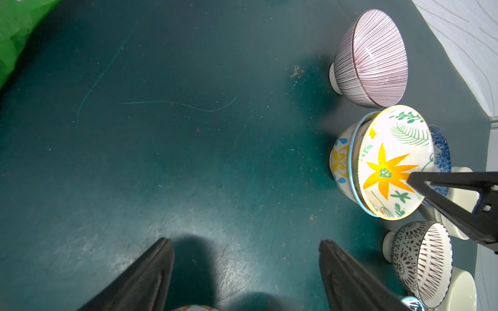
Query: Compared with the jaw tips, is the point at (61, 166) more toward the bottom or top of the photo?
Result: top
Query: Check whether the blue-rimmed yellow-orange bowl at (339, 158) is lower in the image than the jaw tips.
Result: no
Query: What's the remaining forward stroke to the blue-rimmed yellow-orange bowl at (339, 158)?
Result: roughly 4.5 inches
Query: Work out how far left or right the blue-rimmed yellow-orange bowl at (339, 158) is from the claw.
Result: right 4.2 inches
